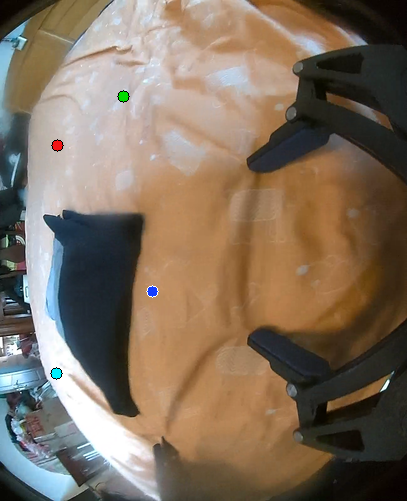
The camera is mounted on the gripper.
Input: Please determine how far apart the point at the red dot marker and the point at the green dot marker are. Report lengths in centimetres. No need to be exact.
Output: 35 cm
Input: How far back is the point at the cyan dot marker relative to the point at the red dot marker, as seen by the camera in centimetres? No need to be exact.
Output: 15 cm
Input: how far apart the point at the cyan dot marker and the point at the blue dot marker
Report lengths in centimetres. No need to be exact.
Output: 86 cm
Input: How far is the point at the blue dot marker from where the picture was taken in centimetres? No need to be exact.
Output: 16 cm
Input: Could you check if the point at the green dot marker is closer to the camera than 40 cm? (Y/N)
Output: Y
